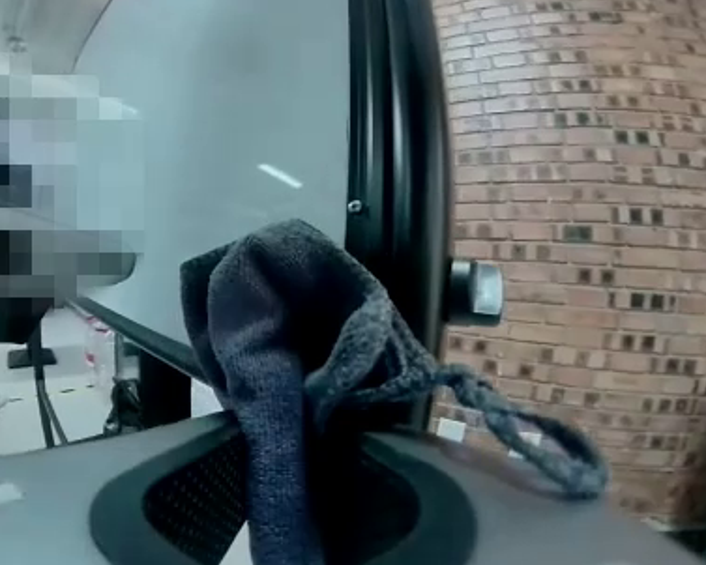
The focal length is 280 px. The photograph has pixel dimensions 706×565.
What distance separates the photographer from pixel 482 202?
0.893 metres

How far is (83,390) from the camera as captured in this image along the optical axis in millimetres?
1063

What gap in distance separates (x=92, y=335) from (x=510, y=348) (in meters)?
1.932

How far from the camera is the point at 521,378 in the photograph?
2.761ft

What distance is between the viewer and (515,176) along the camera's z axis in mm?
837

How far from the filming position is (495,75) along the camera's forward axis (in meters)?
0.822

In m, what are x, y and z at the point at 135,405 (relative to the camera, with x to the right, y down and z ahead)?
(-0.907, 0.548, 0.934)

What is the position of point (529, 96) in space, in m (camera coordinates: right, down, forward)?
(0.601, -0.590, 0.787)

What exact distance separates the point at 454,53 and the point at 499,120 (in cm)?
31.6

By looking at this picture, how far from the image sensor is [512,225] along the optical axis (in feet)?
2.810

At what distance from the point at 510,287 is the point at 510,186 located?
0.313 meters

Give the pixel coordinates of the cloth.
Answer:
[287, 363]

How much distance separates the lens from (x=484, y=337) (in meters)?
0.896

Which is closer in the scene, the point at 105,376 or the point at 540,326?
the point at 540,326

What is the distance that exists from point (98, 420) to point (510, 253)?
72.13 inches

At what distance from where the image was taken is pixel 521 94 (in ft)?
2.612
